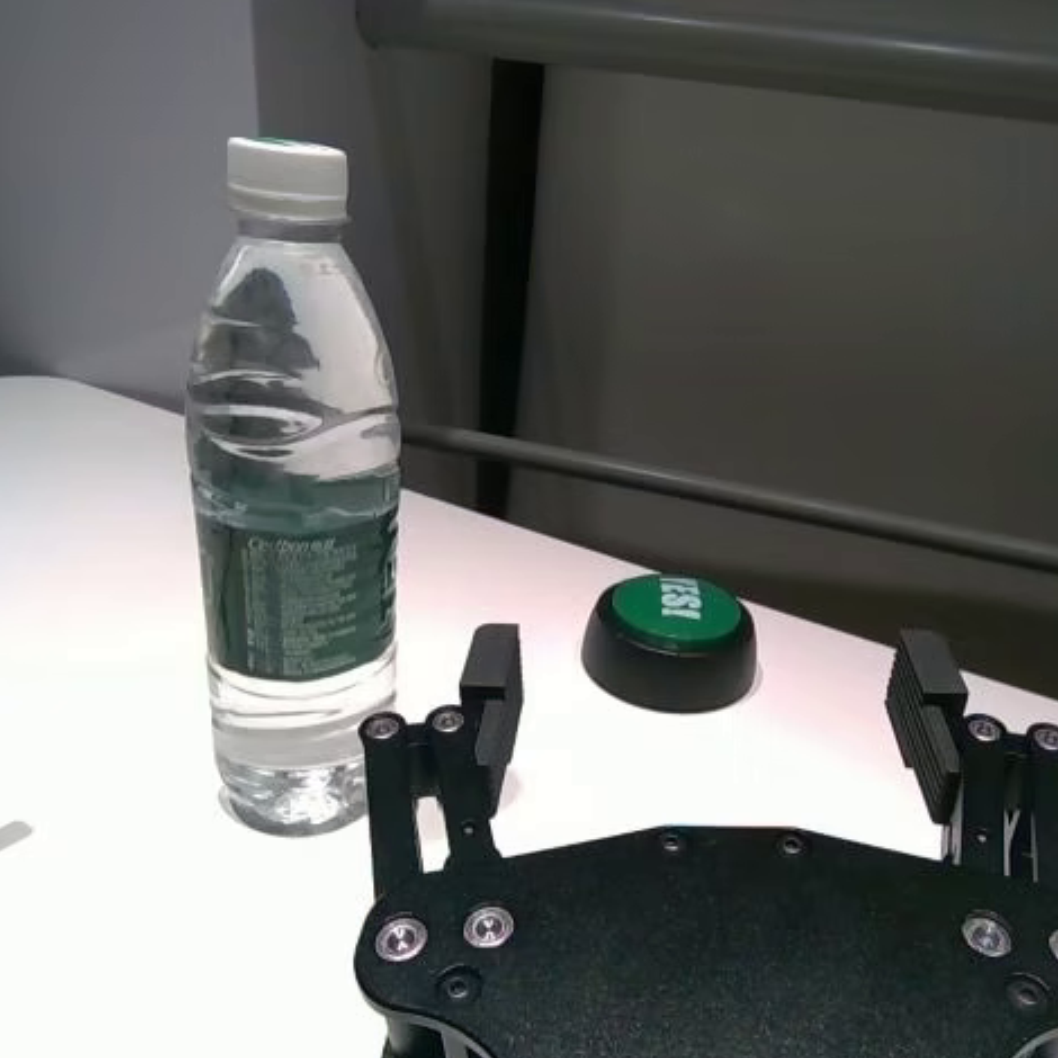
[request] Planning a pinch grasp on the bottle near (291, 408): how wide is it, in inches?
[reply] 2.3 in
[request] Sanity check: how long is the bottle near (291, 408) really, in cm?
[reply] 21.5 cm
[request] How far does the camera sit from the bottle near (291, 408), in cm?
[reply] 24.2 cm
